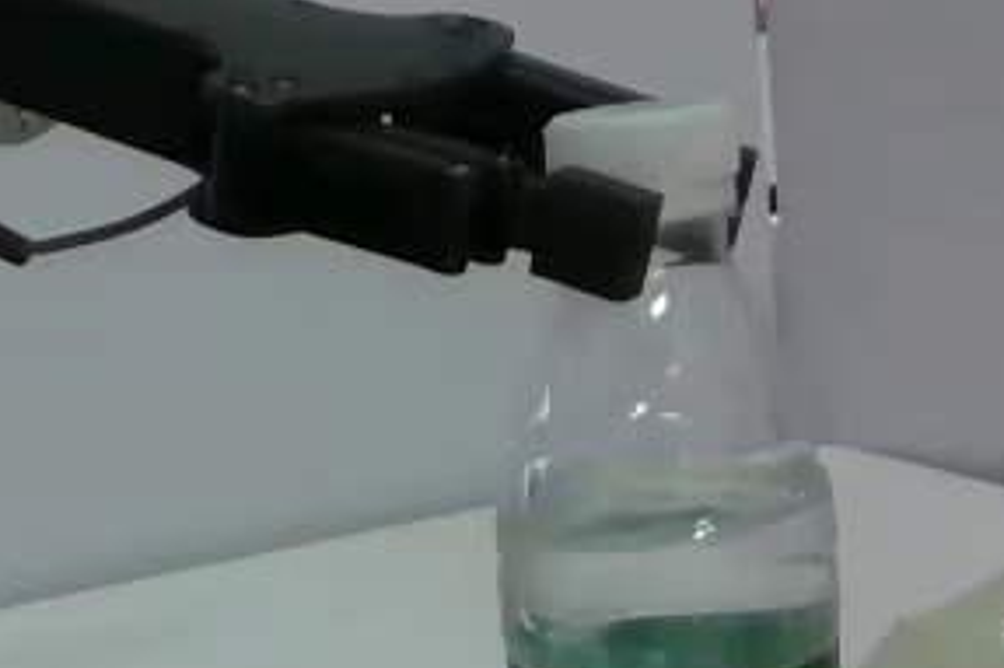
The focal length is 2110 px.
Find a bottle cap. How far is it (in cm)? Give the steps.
Location: (662, 148)
Opposite edges: (547, 162), (736, 162)
Size in the image = 736 - 547 = 189 px
True size: about 3.1 cm
Distance = focal length * true size / size in the image = 2110 * 3.1 / 189 = 34.6 cm
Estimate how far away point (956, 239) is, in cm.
85.7
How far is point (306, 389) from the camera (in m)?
0.908
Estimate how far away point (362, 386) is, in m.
0.916
